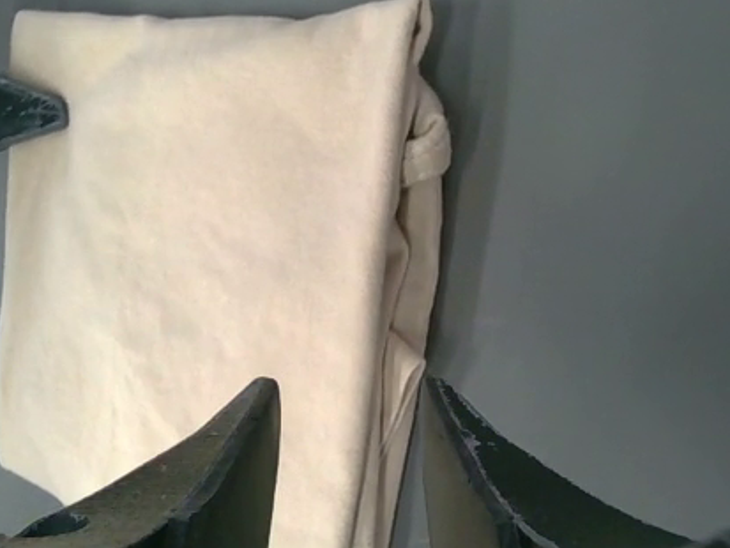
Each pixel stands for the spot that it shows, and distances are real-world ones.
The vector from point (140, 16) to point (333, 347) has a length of sixteen centimetres.
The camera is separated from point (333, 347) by twenty-one centimetres.
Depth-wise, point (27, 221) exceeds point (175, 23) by seven centimetres.
